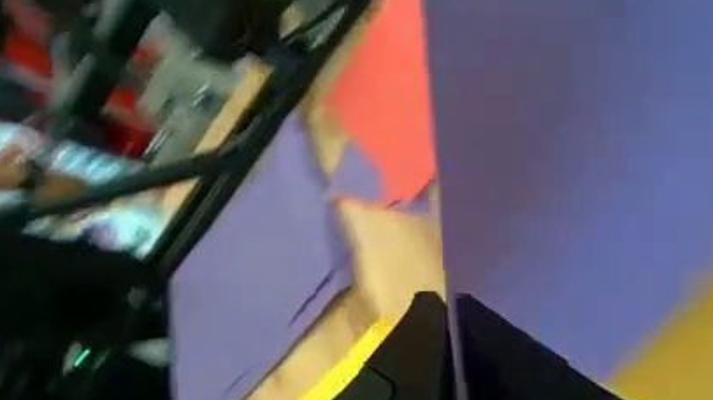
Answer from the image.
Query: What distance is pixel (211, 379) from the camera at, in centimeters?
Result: Around 60.6 centimeters.
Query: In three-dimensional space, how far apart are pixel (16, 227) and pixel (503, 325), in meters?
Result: Around 0.748 meters, point to point.
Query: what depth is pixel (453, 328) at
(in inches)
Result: Maybe 3.4 inches.
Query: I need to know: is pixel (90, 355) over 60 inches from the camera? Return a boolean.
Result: false
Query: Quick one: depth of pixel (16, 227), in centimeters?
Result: Pixel (16, 227) sits about 70.1 centimeters away.
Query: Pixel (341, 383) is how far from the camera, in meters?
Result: I'd say 0.445 meters.
